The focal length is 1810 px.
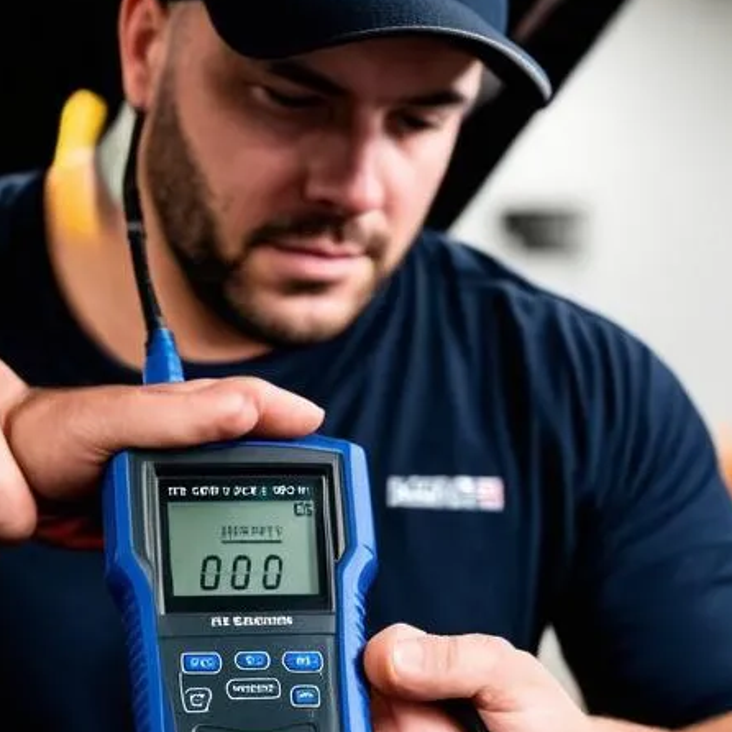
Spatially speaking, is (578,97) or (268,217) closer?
(268,217)

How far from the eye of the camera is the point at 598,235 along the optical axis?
6459 mm

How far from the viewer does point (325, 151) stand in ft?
4.04

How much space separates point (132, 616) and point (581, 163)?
5.54 m

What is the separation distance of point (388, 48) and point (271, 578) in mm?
434

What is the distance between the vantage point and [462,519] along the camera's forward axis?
4.36ft

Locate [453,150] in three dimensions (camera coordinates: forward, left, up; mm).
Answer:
(1589, -76, 186)

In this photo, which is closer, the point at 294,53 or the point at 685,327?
the point at 294,53

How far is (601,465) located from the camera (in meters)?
1.36

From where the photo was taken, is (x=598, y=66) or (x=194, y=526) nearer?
(x=194, y=526)

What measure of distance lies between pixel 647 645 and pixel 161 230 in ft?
1.54

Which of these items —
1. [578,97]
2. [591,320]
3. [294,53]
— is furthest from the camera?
[578,97]

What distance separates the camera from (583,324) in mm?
1446

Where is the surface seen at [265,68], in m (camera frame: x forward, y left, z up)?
(1.22, 0.07, 0.20)

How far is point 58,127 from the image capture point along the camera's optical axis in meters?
1.53

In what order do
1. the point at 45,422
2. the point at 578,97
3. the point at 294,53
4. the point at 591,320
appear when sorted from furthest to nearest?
the point at 578,97 > the point at 591,320 > the point at 294,53 > the point at 45,422

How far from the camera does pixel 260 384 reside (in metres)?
0.86

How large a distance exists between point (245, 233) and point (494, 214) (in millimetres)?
4650

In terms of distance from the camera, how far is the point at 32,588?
1273mm

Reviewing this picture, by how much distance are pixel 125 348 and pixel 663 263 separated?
19.2 feet

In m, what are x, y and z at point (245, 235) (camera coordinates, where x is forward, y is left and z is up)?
(1.26, 0.08, 0.09)

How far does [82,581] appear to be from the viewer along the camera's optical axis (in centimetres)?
127

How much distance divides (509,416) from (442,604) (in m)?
0.16
